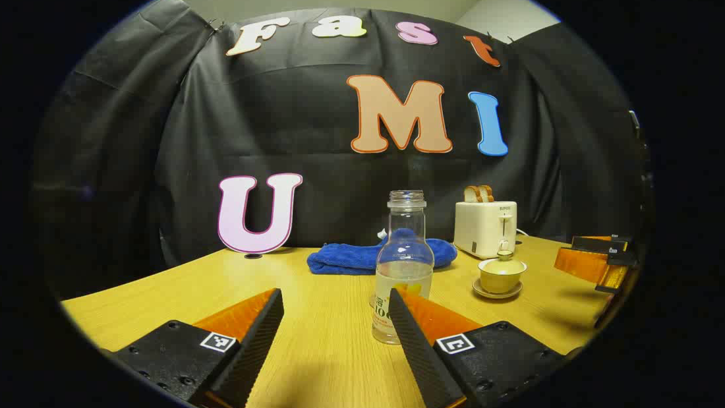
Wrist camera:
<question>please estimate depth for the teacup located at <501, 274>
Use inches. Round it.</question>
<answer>10</answer>
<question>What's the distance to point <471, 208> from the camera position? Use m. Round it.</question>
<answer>0.53</answer>
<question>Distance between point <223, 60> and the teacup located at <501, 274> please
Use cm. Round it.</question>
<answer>115</answer>
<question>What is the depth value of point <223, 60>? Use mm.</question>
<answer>536</answer>
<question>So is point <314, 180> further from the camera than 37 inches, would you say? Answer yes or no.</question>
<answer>no</answer>
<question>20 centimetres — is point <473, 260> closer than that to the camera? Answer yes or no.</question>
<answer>no</answer>
